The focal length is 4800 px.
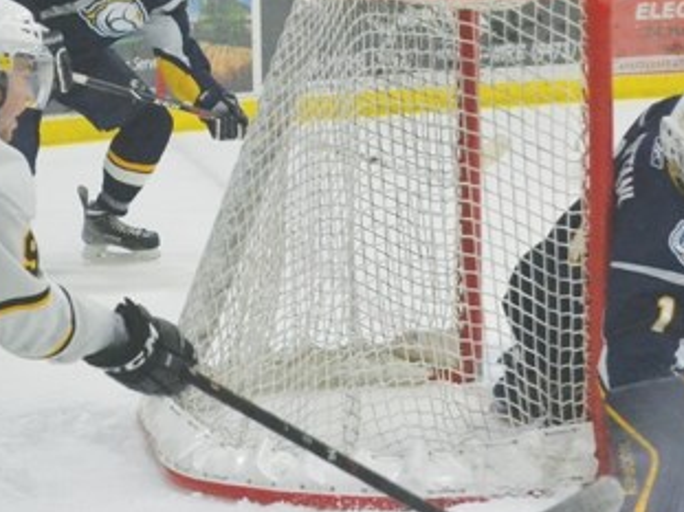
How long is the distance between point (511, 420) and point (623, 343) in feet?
1.51

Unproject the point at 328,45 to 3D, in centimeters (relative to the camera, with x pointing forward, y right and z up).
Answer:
(928, -3, 41)

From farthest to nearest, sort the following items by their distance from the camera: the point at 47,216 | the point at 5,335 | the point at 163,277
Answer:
the point at 47,216 → the point at 163,277 → the point at 5,335

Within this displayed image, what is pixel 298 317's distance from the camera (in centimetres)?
911

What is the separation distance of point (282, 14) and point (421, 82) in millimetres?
12025

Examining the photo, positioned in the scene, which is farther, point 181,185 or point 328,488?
point 181,185

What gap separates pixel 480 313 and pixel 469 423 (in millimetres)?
752

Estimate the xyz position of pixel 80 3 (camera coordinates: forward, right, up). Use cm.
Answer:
(1356, -74, 71)

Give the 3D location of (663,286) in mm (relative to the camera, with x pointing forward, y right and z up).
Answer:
(8177, 548, -53)

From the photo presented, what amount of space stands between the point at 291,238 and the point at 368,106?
0.30 meters

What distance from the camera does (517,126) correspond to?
954 cm

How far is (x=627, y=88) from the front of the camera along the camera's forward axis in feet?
73.7

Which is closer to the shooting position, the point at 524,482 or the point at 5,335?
the point at 5,335

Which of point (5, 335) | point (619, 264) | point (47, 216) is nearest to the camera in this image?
point (5, 335)

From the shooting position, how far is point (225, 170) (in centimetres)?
1834

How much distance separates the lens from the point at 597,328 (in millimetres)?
8406

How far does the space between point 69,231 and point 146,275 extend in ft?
6.06

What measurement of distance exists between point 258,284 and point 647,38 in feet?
44.7

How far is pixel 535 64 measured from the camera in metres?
9.75

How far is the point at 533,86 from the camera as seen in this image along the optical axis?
31.3ft

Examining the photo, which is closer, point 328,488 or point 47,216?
point 328,488

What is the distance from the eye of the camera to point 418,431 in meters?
8.79

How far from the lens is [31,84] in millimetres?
6864
